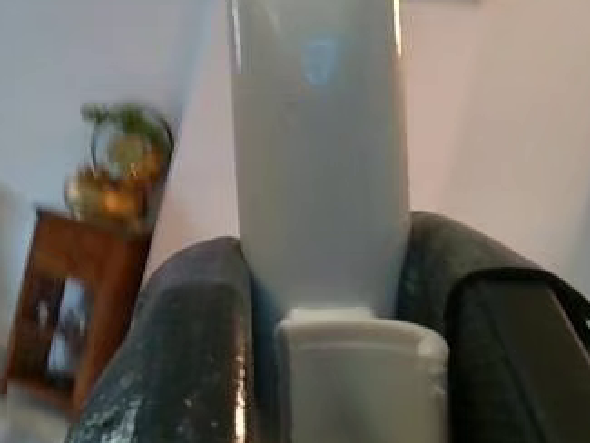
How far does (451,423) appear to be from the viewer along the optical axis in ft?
0.242

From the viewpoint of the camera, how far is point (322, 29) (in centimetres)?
8.6

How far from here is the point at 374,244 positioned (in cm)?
8.6

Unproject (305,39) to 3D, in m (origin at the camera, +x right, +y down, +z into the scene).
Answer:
(0.001, -0.021, 0.086)

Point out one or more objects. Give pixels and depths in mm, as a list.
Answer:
- white dustpan handle [318,86]: 86 mm

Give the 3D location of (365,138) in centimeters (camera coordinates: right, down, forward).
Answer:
(0.8, -1.0, 8.9)

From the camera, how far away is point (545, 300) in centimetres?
7.2

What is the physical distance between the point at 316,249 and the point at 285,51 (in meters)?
0.023

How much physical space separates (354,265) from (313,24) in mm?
28

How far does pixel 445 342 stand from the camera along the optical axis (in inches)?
2.92

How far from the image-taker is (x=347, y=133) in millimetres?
88

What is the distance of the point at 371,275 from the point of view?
0.280 ft

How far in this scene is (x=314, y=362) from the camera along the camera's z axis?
76 mm
